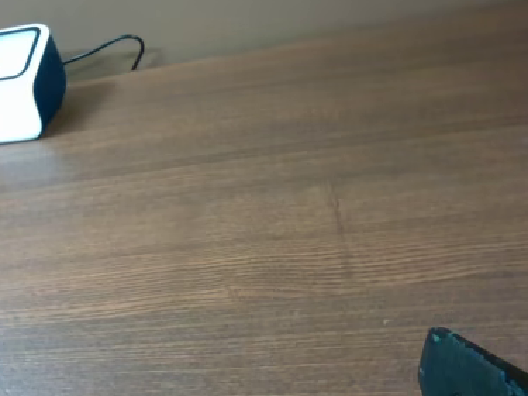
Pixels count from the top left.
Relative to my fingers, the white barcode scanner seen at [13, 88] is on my left.
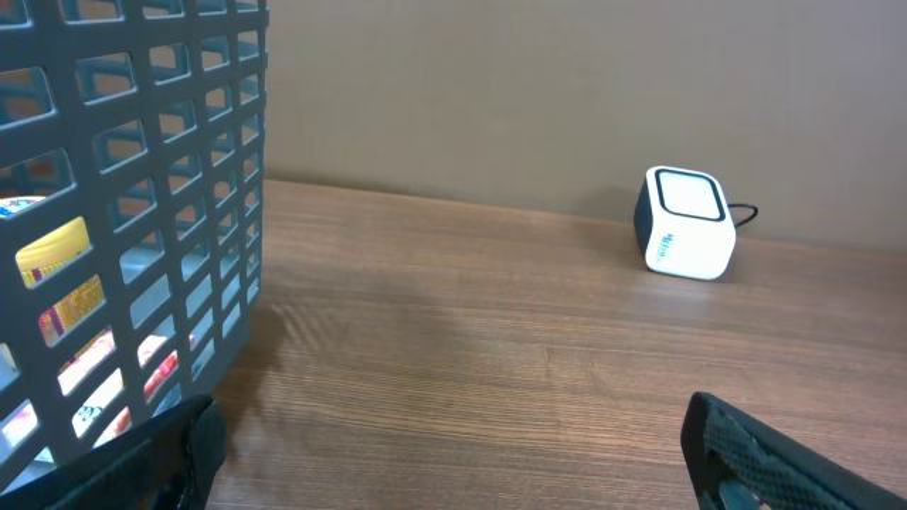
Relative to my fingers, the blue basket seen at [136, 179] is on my left.
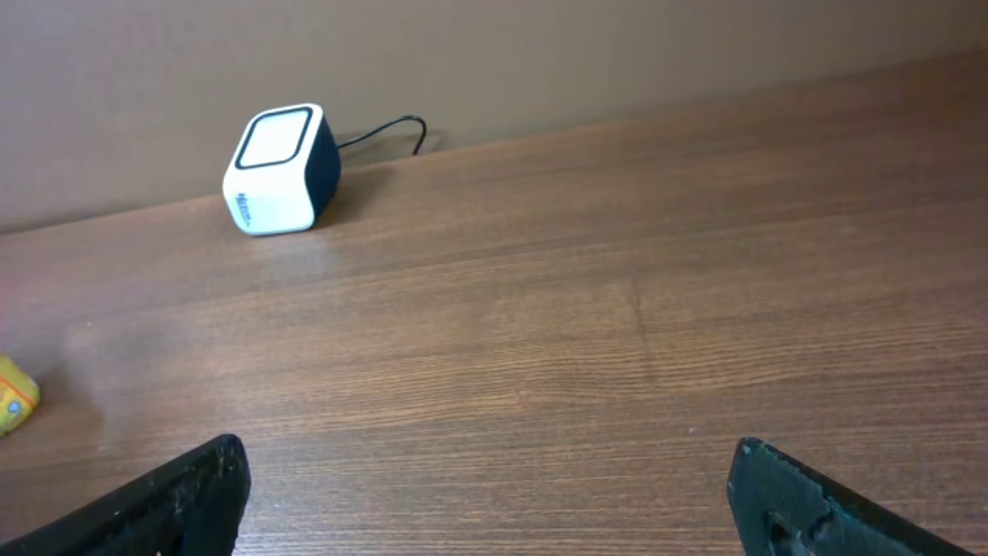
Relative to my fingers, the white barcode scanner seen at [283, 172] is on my left.
